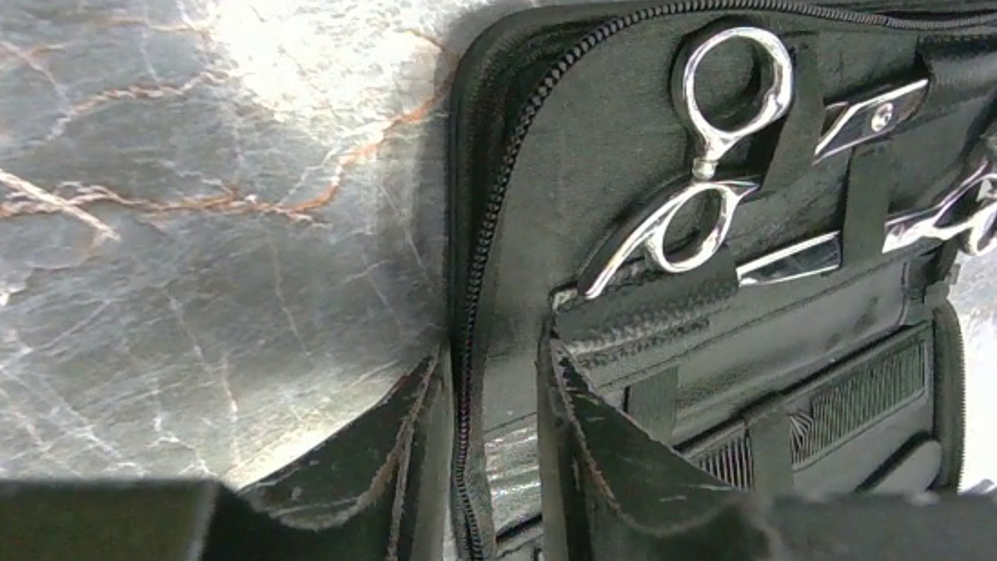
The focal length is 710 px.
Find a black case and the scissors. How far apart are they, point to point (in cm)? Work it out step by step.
Black case: at (809, 385), depth ≈ 24.1 cm
Scissors: at (858, 120), depth ≈ 18.7 cm
Offset in the image plane ≈ 8.0 cm
Depth offset = 24.1 - 18.7 = 5.4 cm
Straight-line distance = √(offset in the image plane² + depth offset²) = √(8.0² + 5.4²) = 9.7 cm
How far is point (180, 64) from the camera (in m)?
0.101
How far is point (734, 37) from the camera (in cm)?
15.0
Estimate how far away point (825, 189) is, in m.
0.197
